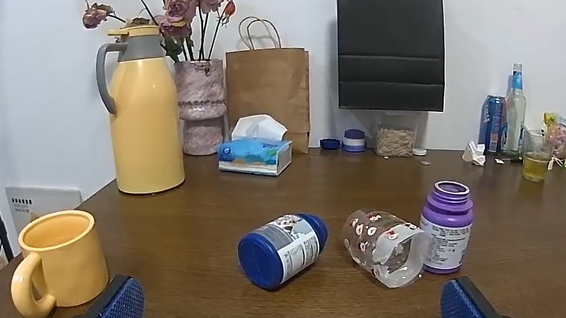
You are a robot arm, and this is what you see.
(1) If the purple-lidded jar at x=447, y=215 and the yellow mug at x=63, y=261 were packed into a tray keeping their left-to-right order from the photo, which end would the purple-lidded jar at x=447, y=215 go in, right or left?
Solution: right
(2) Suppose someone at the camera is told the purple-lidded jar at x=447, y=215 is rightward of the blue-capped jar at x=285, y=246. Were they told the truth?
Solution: yes
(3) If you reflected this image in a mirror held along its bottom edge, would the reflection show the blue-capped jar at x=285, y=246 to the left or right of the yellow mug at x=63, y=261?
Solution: right
